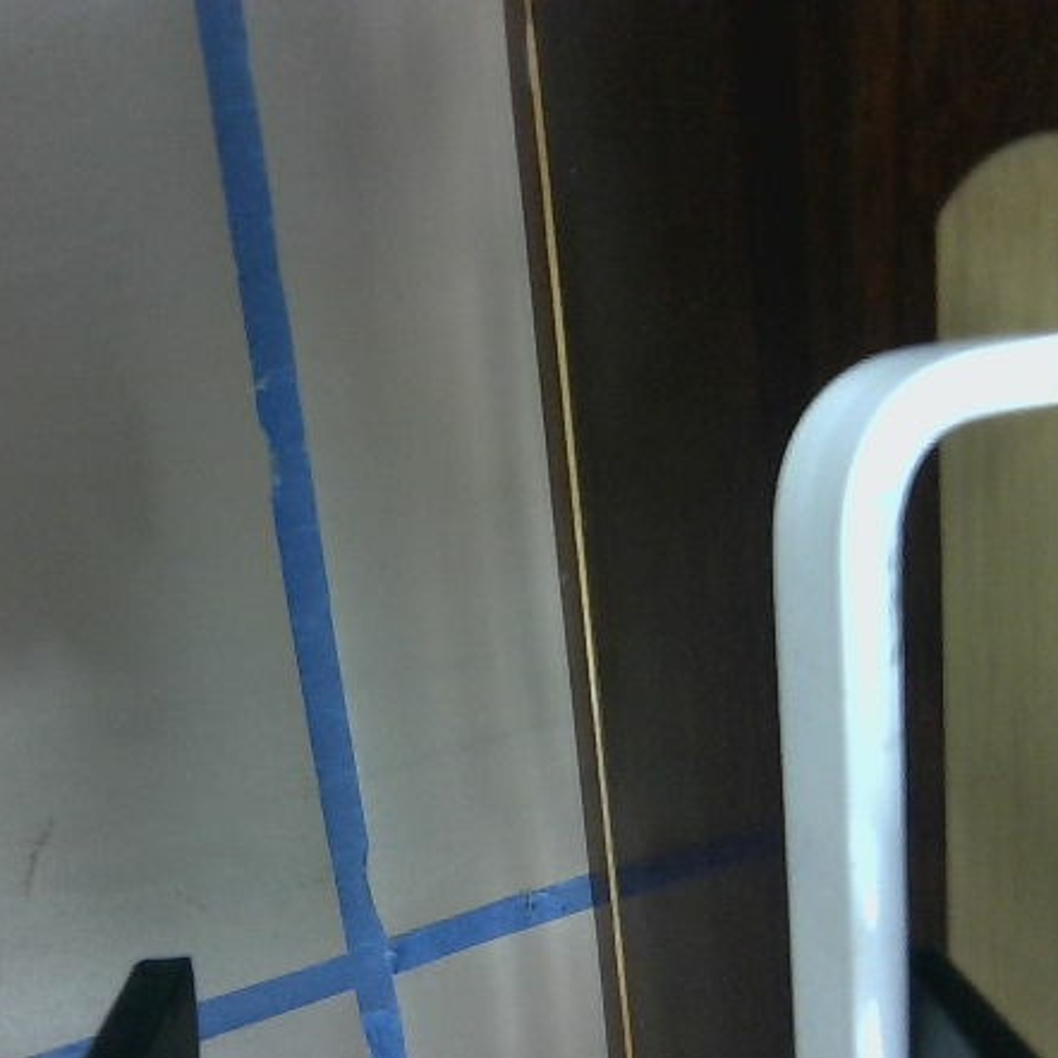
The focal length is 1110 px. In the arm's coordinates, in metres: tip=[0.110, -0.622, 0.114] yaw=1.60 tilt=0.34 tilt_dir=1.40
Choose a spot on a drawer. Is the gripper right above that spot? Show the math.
Drawer: at (721, 362)
Where the gripper would land: (330, 731)
Gap right in the image ≈ 0.056 m
Gap up in the image ≈ 0.088 m
Image right, in the arm's axes = (cos(yaw), sin(yaw)) = (cos(1.60), sin(1.60)) = (-0.029, 1.000)
Image up, in the arm's axes = (-sin(yaw), cos(yaw)) = (-1.000, -0.029)
Move = gap right × image right + gap up × image up = 0.056 × (-0.029, 1.000) + 0.088 × (-1.000, -0.029) = (-0.090, 0.053) m
New position = tip + move = (0.110, -0.622) + (-0.090, 0.053) = (0.020, -0.569) m
Length of the move = √((-0.090)² + 0.053²) = 0.104 m
Lined up (within 0.02 m)? 0.104 ≥ 0.02, so no
